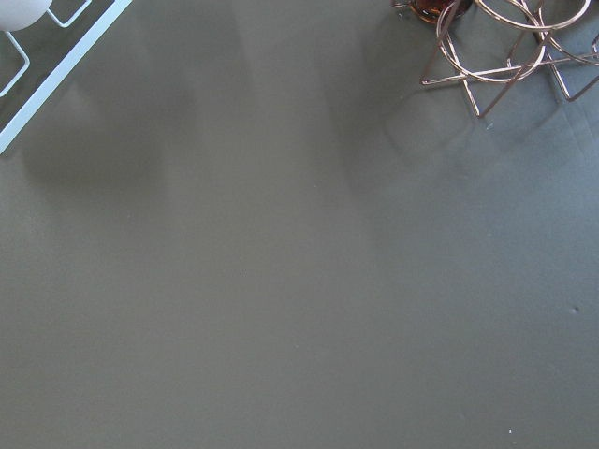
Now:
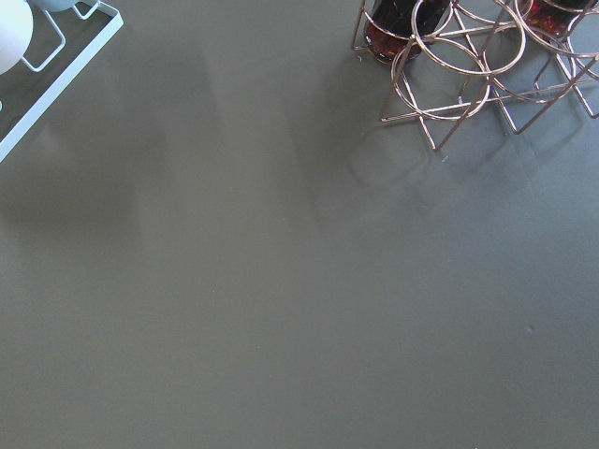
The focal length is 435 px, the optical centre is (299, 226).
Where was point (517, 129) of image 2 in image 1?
[570, 96]
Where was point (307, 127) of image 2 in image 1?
[342, 89]
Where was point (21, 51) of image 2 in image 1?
[46, 4]
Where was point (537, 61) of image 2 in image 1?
[596, 22]
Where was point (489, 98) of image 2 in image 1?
[541, 61]
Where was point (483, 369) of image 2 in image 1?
[521, 349]
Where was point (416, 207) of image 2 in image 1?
[456, 177]
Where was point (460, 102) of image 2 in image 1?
[509, 65]
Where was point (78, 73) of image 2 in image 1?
[106, 29]
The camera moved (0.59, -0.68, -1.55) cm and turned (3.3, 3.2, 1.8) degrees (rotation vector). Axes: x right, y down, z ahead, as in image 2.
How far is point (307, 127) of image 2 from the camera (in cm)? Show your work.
In image 1: (342, 89)
Lens distortion: small
Corrected for the turn = (342, 89) rotated by (-3.3, -3.2, -1.8) degrees = (313, 116)
Shift in y = 116 - 127 = -11 px
Pixels from centre = 116 - 226 = -110 px
Depth = (focal length * move down - pixels from centre * move ahead) / shift = (435 * (-0.68) - (-110) * (-1.55)) / (-11) = (-295.8 - 170.5) / (-11) = -466.3 / (-11) = 42.4 cm
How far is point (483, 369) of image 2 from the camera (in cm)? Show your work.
In image 1: (521, 349)
Lens distortion: small
Corrected for the turn = (521, 349) rotated by (-3.3, -3.2, -1.8) degrees = (499, 366)
Shift in x = 499 - 483 = 16 px
Pixels from centre = 499 - 299 = 200 px
Depth = (focal length * move right - pixels from centre * move ahead) / shift = (435 * 0.59 - 200 * (-1.55)) / 16 = (256.65 - (-310)) / 16 = 566.65 / 16 = 35.4 cm
